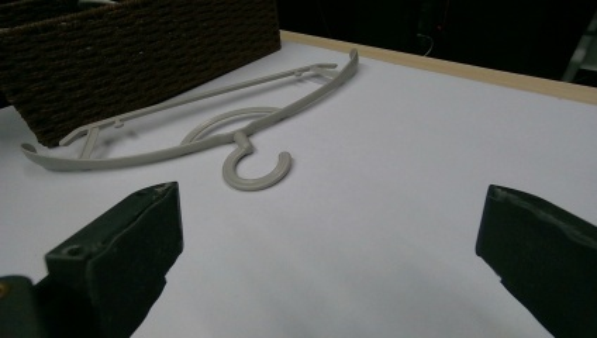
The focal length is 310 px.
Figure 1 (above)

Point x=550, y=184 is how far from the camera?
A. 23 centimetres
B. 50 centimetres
A

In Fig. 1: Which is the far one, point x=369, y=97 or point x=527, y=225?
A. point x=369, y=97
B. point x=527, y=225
A

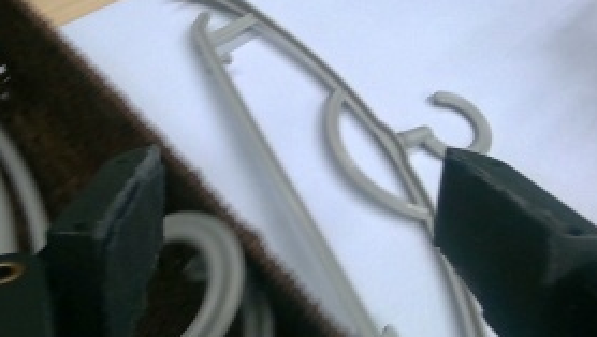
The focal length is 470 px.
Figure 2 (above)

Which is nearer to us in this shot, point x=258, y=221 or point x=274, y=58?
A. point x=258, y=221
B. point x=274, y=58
A

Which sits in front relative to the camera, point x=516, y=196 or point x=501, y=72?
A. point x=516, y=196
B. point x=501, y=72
A

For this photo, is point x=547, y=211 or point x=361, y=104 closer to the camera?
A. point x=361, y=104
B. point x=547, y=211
B

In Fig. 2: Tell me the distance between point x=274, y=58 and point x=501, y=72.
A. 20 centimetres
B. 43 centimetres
A

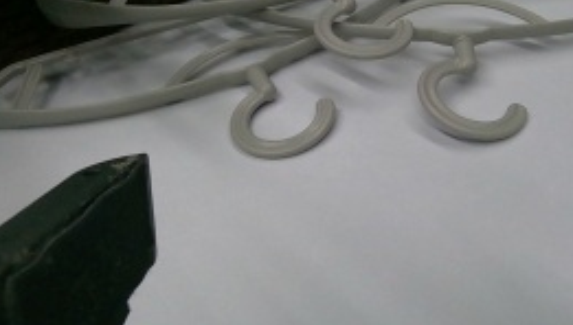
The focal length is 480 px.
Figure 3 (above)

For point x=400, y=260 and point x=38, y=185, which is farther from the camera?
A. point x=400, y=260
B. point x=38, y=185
B

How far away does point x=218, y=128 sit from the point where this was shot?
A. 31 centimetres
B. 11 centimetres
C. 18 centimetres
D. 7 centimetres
A

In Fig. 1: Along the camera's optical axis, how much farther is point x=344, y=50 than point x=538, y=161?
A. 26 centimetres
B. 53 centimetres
A

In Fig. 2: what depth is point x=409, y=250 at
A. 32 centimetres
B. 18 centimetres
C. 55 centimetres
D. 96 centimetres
A

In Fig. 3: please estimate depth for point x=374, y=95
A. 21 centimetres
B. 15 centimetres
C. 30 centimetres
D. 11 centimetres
C

